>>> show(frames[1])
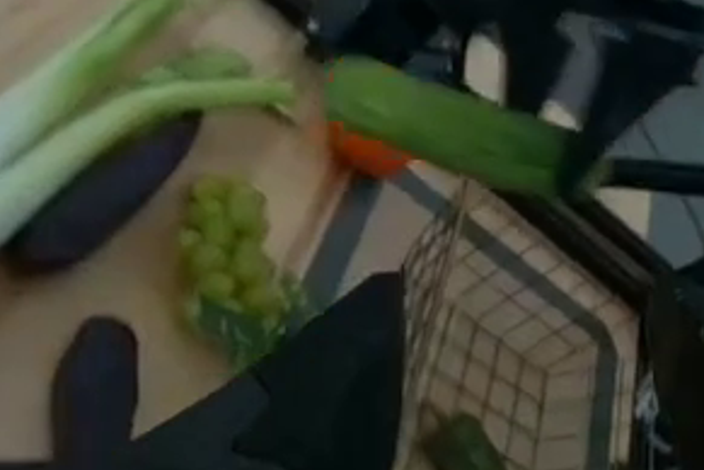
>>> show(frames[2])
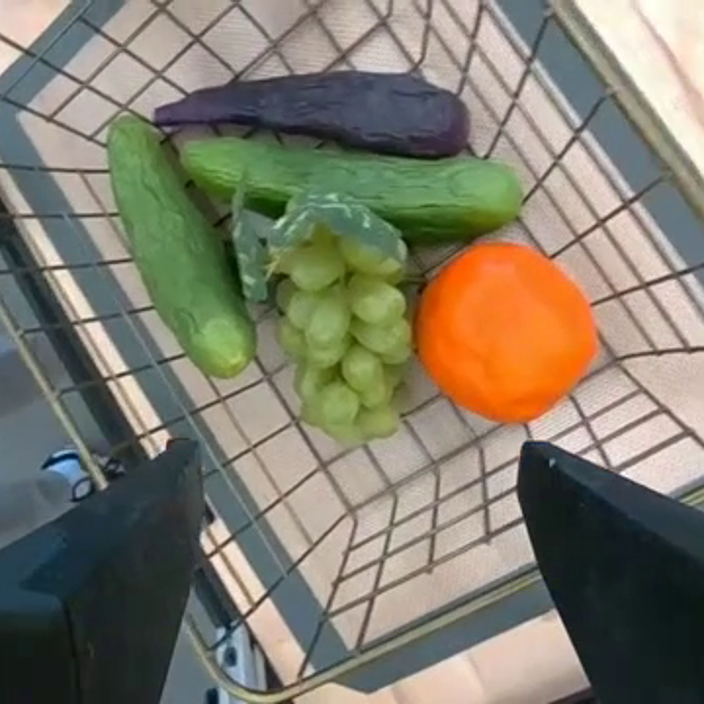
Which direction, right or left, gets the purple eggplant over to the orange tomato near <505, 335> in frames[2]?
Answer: Right
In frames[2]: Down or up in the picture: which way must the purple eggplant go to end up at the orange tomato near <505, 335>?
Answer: Down
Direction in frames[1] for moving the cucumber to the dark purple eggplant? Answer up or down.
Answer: Up
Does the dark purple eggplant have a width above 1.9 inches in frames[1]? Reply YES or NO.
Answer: NO
